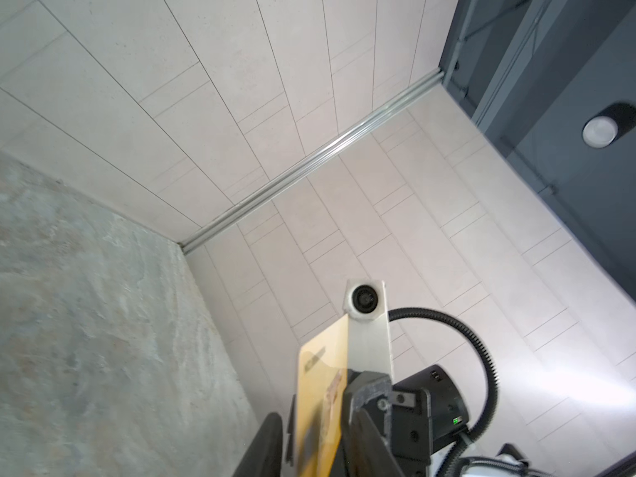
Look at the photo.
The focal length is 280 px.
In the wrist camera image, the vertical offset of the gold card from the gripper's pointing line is 0.002 m up.
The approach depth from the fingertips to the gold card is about 0.014 m.
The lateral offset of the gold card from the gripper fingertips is 0.006 m right.
